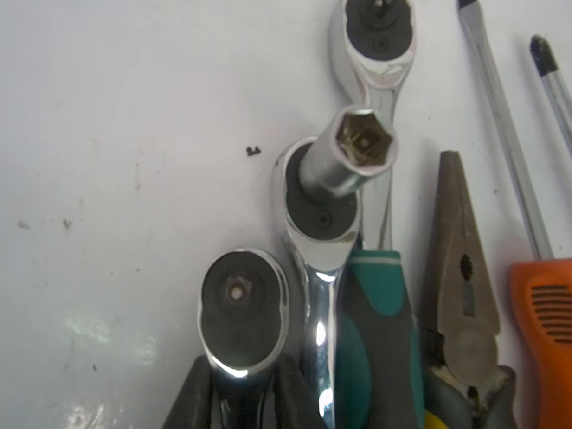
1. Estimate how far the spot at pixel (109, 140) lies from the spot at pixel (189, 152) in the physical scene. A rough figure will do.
3 centimeters.
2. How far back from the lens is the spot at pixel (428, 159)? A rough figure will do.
12 centimeters.
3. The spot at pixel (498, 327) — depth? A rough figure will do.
11 centimeters.
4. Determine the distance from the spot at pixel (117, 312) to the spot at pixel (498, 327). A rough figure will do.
12 centimeters.
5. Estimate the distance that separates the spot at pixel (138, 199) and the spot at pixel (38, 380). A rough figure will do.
6 centimeters.
